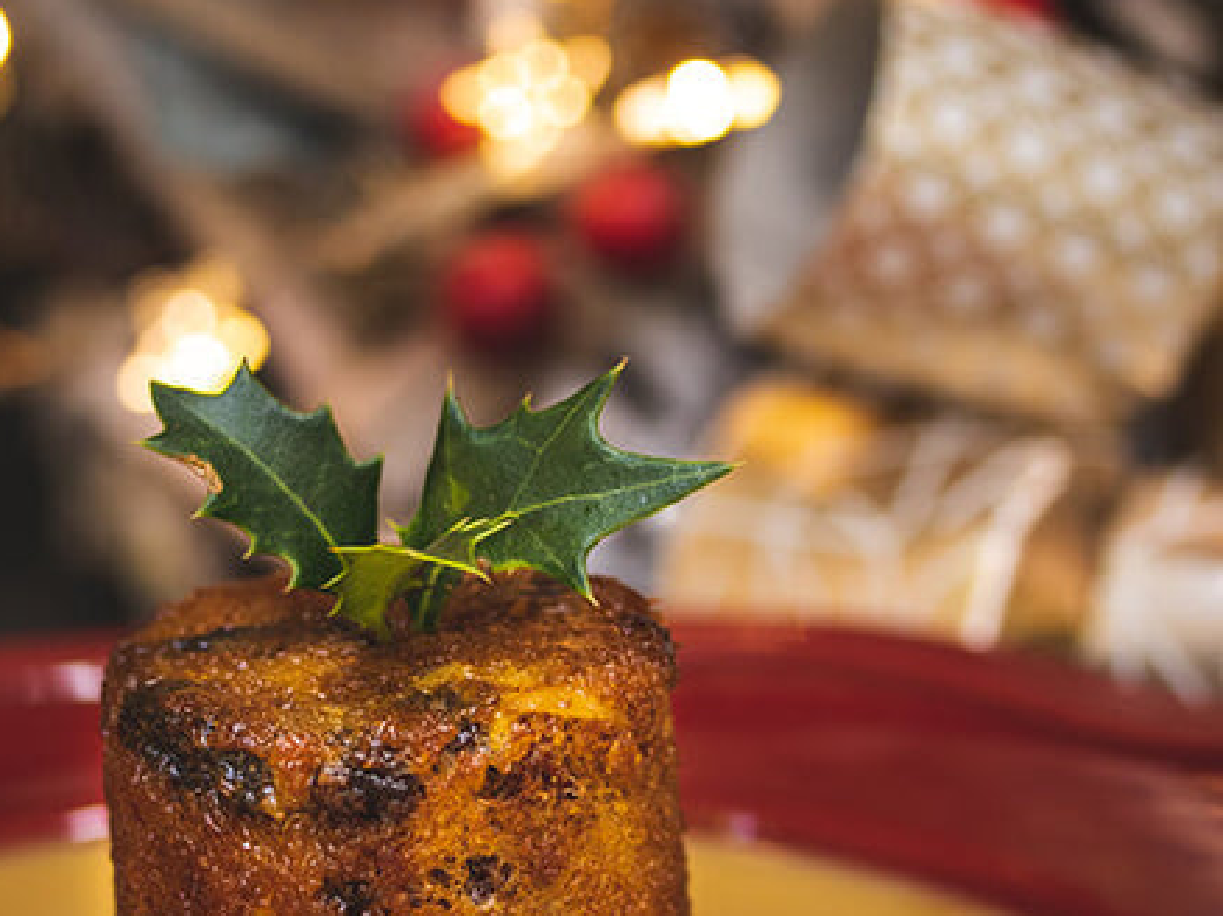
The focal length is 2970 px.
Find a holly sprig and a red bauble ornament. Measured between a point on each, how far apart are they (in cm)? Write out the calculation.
Holly sprig: at (459, 501), depth ≈ 35.4 cm
Red bauble ornament: at (498, 291), depth ≈ 57.5 cm
Difference across the image ≈ 5.1 cm
Depth difference = 57.5 - 35.4 = 22.1 cm
Straight-line distance = √(difference across the image² + depth difference²) = √(5.1² + 22.1²) = 22.7 cm
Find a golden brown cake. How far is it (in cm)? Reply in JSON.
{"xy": [406, 886], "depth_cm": 34.1}
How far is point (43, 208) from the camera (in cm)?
70.6
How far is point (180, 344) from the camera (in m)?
0.646
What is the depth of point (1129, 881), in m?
0.394
